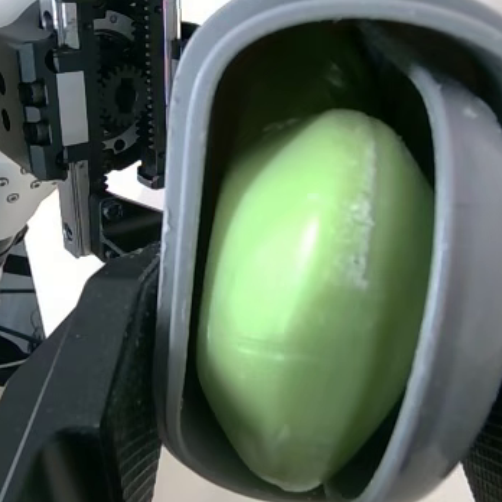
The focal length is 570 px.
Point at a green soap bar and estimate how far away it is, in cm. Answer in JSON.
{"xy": [319, 258], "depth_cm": 5.6}
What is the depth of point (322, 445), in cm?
6.1
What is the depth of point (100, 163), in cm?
16.3
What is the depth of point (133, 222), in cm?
16.7
